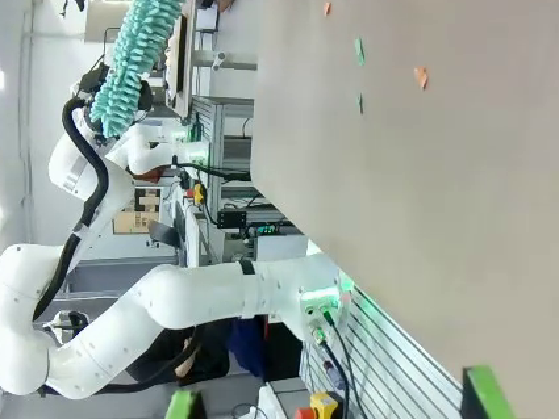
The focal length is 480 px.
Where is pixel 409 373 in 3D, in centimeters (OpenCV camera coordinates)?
(20.2, 25.5, 69.8)

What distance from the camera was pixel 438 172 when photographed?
0.473 meters

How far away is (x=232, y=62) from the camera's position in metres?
2.363

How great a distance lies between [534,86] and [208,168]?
1.826 metres

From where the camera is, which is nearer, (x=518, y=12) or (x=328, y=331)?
(x=518, y=12)

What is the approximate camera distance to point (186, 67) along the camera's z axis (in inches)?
78.96

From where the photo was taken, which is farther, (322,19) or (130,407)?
(130,407)

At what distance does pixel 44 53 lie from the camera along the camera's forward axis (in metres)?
4.758

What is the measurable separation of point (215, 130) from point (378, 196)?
165.9 centimetres

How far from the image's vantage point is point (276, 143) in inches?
37.35

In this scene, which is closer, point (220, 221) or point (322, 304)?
point (322, 304)

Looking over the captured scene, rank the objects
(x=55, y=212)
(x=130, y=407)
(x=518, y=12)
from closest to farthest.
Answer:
(x=518, y=12) → (x=130, y=407) → (x=55, y=212)

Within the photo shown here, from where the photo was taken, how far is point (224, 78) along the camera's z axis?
2752mm

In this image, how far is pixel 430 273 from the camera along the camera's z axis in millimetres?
491

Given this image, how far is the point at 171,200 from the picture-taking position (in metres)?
2.712

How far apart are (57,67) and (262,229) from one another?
3.867 meters

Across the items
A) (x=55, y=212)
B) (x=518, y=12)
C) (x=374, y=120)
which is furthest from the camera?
(x=55, y=212)

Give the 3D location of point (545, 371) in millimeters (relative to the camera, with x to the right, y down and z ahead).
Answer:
(216, 129, 334)

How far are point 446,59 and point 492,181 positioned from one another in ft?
0.462

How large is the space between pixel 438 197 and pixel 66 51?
17.288 ft

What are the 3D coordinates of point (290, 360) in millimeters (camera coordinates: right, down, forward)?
(42, 660, 2029)

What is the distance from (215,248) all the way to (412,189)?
69.71 inches

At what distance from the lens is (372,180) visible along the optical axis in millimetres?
598
